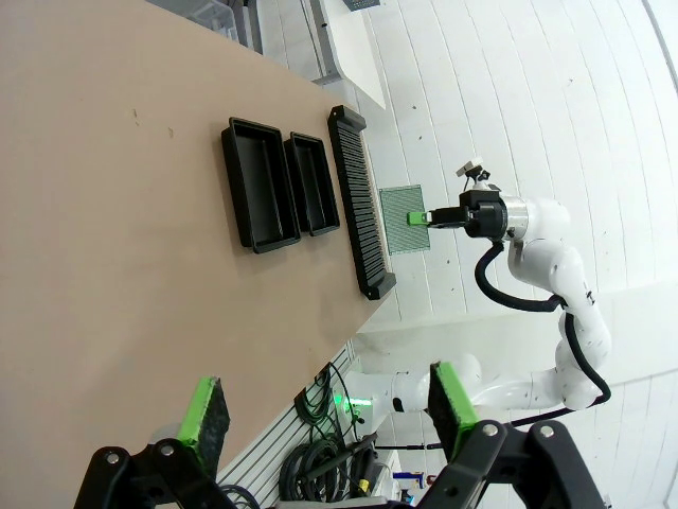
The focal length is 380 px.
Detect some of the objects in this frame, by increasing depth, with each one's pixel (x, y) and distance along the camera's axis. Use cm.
1. black plastic tray: [257, 173]; 57.5 cm
2. black plastic tray: [315, 199]; 74.5 cm
3. black slotted rack: [345, 125]; 91.7 cm

